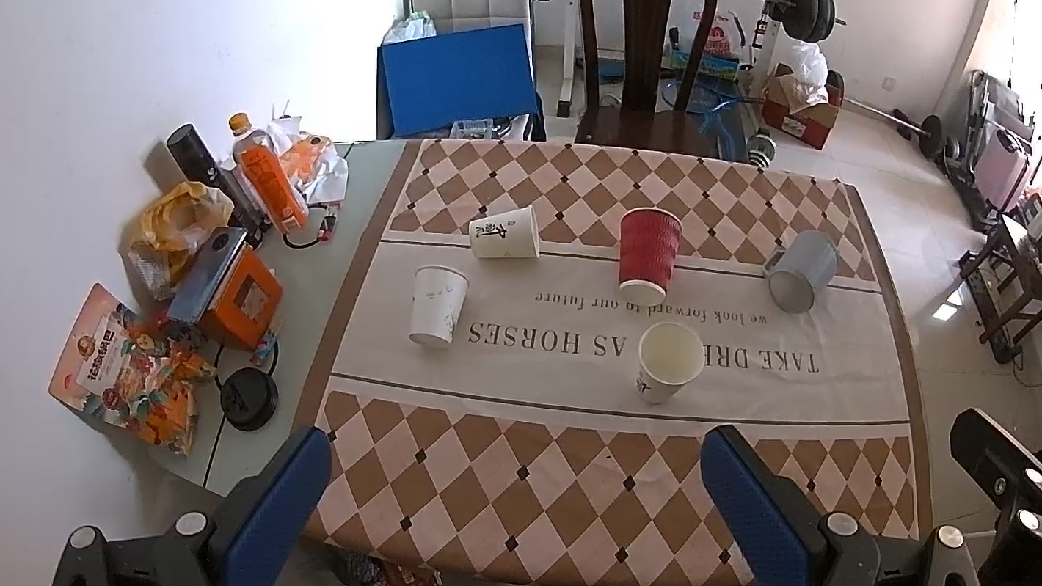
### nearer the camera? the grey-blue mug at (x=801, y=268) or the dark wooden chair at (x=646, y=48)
the grey-blue mug

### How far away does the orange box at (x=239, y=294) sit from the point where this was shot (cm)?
around 54.1 cm

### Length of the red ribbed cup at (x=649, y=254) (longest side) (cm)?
around 12.9 cm

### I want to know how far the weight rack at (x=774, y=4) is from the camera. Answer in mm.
around 1515 mm

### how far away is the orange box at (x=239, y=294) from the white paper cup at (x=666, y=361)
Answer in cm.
around 55.6 cm

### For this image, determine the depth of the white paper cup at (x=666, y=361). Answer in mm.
around 477 mm

